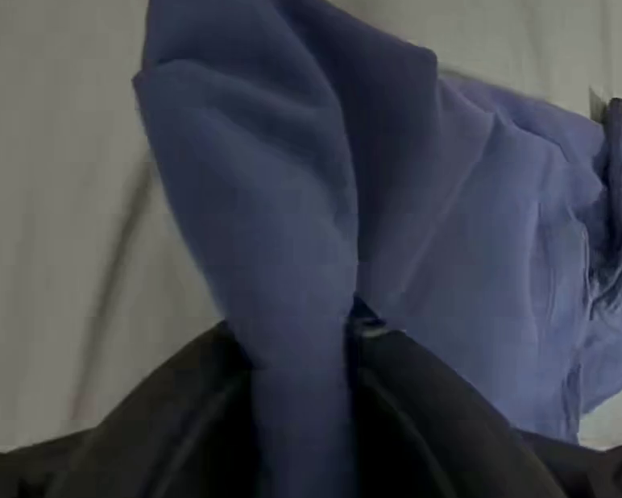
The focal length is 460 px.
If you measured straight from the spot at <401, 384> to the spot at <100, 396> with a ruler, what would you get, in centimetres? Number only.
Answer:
9.9
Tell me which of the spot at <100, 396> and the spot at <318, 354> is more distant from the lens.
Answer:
spot at <100, 396>
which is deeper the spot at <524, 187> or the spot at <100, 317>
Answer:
spot at <524, 187>
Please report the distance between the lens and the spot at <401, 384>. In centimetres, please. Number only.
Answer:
7.5
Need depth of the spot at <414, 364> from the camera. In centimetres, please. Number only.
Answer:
8.0
